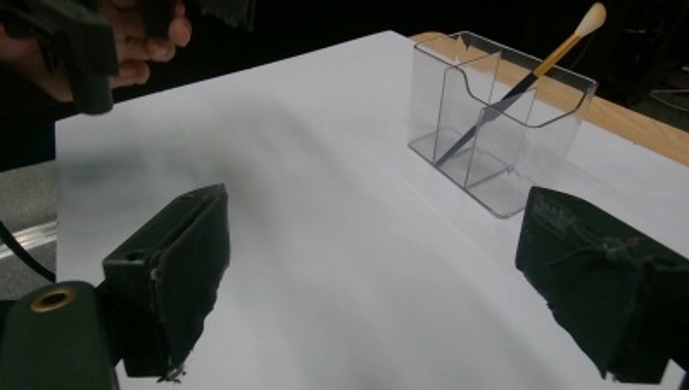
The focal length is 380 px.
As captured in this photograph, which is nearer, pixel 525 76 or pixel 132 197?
pixel 525 76

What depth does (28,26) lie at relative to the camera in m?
0.147

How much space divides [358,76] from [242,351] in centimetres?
37.9

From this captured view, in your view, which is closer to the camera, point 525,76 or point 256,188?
point 525,76

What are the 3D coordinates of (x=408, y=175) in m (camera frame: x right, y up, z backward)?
(0.058, 0.018, -0.345)

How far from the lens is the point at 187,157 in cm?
38.5

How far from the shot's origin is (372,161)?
0.364 m

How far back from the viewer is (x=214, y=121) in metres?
0.434

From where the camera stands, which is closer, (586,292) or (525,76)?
(586,292)

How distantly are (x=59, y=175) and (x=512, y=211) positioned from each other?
430 millimetres

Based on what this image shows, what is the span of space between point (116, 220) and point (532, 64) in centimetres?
36.7

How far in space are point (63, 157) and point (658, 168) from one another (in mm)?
587

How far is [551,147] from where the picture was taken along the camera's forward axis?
26.4 centimetres

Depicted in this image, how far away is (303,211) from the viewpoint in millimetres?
318

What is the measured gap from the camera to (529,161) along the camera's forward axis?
0.860ft

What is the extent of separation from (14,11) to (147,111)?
0.335 m

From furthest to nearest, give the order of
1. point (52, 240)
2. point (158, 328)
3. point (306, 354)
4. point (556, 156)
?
point (52, 240) → point (556, 156) → point (306, 354) → point (158, 328)

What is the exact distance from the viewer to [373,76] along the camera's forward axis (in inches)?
19.60

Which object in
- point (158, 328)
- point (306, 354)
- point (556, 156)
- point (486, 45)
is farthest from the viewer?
point (486, 45)

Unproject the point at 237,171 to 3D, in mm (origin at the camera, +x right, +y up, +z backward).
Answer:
(-104, 23, -363)

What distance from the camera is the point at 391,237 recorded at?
0.292m

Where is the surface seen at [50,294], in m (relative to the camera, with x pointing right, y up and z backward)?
(-0.050, -0.017, -0.063)

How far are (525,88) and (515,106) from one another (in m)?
0.015
